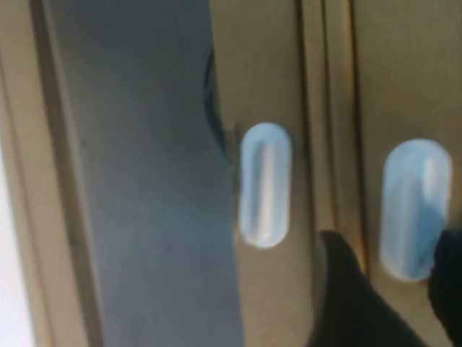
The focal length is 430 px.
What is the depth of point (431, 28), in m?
0.110
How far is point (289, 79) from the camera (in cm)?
12.8
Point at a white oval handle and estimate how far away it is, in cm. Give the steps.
Pixel: (265, 146)
Endpoints: (263, 247), (266, 123)
Apparent size = √((266 − 263)² + (247 − 123)²) = 124 px
True size ≈ 3.9 cm
Depth = focal length × true size ÷ apparent size = 430 × 3.9 ÷ 124 = 13.5 cm
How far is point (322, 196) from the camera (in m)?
0.129
